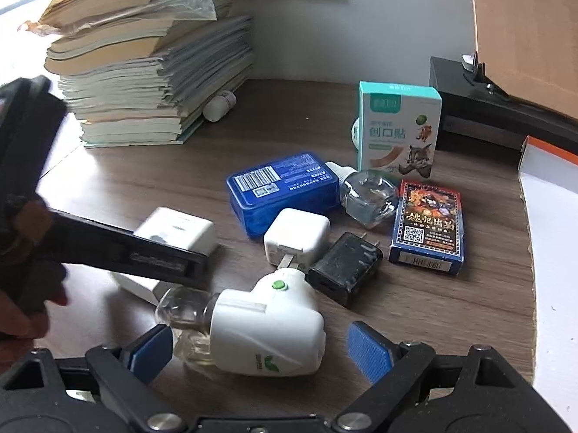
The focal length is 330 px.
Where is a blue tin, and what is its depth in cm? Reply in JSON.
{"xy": [279, 192], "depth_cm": 25.7}
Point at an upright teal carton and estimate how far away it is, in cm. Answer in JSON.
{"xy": [399, 131], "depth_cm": 23.7}
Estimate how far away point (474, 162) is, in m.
0.329
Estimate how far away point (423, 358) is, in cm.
8.0
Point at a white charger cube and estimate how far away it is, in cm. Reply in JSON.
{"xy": [297, 236], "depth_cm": 22.8}
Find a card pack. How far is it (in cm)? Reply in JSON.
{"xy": [428, 223], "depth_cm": 23.1}
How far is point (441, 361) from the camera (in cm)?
8.0
